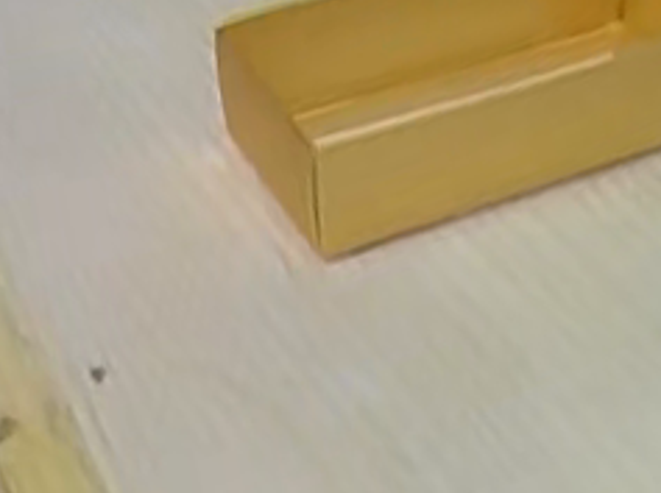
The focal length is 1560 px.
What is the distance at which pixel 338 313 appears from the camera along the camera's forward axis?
12.84 inches

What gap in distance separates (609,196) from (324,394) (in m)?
0.091

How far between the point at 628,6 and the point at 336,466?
165mm

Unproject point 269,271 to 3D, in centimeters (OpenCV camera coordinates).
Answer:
(-1.3, 0.5, 33.4)

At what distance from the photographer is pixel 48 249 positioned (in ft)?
1.157

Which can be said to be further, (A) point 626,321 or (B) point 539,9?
(B) point 539,9

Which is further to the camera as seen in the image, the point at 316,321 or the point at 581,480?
the point at 316,321

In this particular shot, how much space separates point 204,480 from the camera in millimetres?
294

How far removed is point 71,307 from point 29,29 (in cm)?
11.6

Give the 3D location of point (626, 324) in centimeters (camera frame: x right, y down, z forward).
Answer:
(6.2, 1.6, 32.2)

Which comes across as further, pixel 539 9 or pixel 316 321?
pixel 539 9

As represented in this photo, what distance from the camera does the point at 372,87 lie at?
391 mm

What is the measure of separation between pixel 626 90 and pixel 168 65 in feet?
0.400

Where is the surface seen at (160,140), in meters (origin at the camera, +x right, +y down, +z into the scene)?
(-0.041, -0.026, 0.384)

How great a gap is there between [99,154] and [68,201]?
0.020 m

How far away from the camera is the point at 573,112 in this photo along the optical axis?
0.354 m

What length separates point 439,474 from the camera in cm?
29.0

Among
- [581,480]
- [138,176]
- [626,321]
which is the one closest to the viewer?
[581,480]

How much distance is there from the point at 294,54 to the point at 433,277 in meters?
0.075

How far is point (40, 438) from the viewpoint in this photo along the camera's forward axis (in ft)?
1.004

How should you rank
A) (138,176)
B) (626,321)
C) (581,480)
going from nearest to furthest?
(581,480) → (626,321) → (138,176)

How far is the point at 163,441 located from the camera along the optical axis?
0.992ft

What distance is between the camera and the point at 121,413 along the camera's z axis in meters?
0.310
